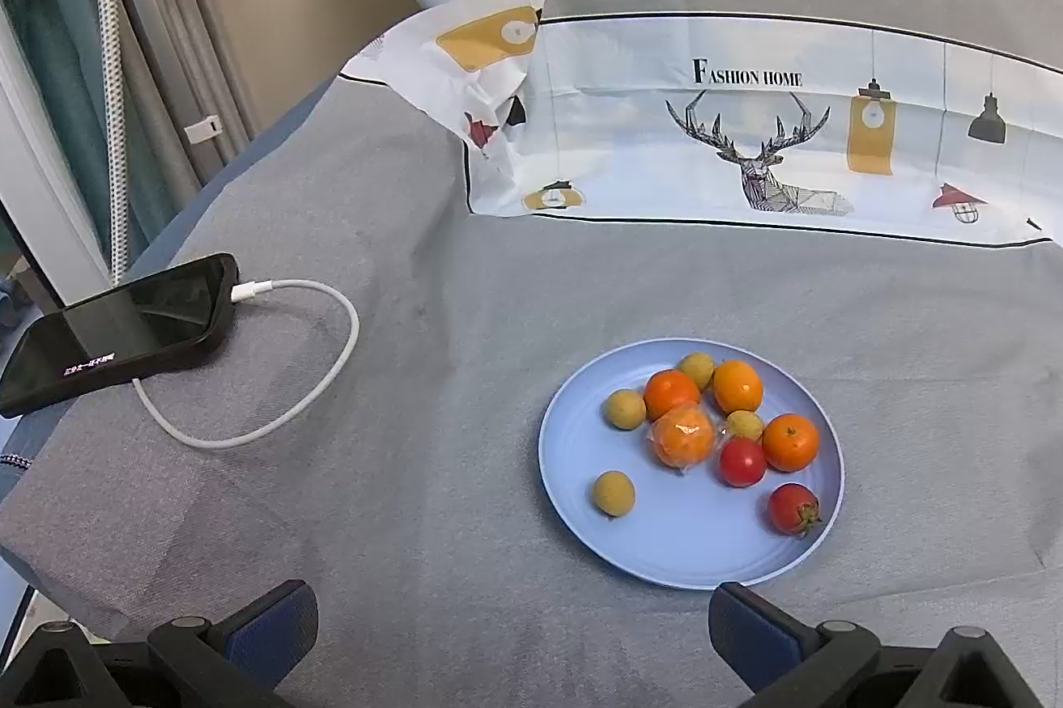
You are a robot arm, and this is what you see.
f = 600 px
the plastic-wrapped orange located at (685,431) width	40 millimeters.
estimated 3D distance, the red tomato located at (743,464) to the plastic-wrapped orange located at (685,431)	42 millimeters.
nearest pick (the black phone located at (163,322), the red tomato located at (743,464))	The black phone.
